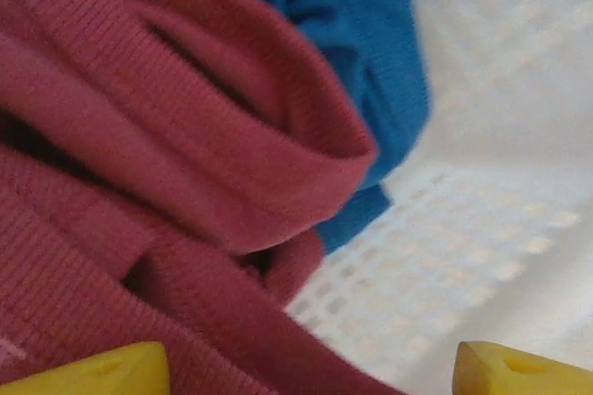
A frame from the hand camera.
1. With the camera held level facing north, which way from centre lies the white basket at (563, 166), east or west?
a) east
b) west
a
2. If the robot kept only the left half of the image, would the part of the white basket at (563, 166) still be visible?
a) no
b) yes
a
